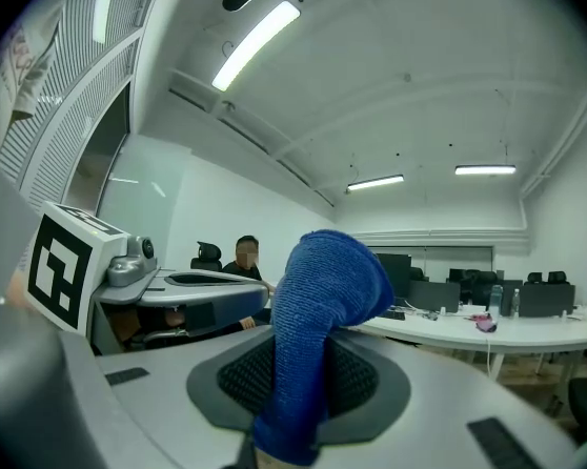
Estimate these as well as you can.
The estimated depth of the spot at pixel (182, 163) from the camera is 2.0 metres.
The estimated depth of the spot at pixel (206, 133) from the camera is 2.4 metres.
The estimated depth of the spot at pixel (277, 262) from the camera is 3.2 metres.
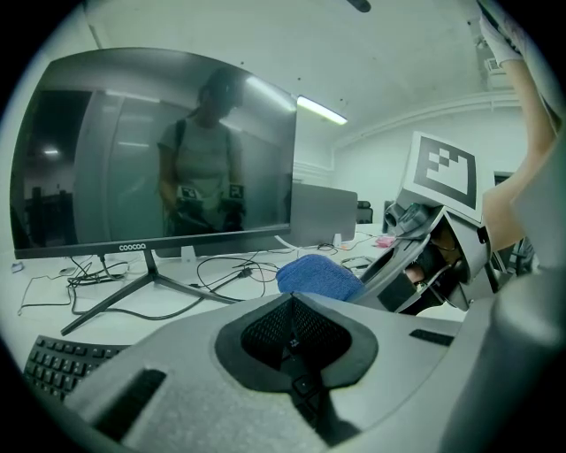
The estimated depth of the spot at pixel (294, 202) from the camera is 0.5 metres.
The estimated depth of the spot at pixel (286, 134) from the camera is 0.3 metres.
The estimated depth of the spot at pixel (306, 147) from the camera is 3.2 metres.
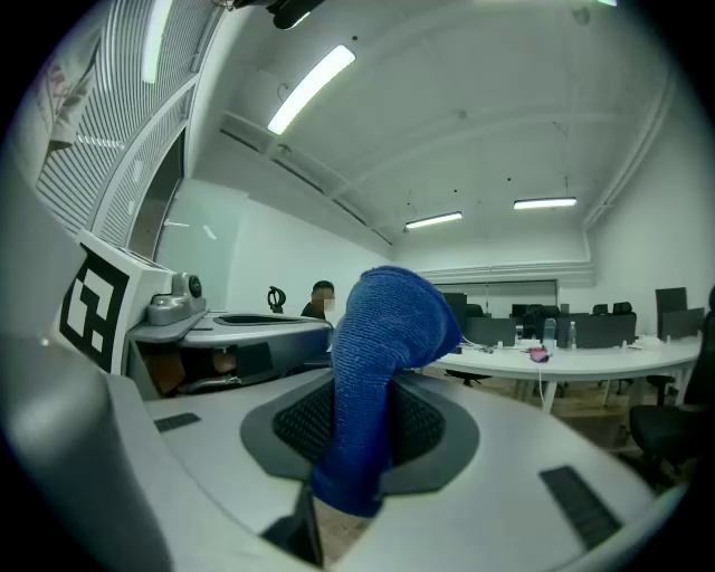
The estimated depth of the spot at pixel (459, 348) from the camera is 1.1 metres.
The estimated depth of the spot at pixel (368, 136) from the camera is 2.1 metres.
The estimated depth of the spot at pixel (344, 222) from the camera is 3.8 metres.
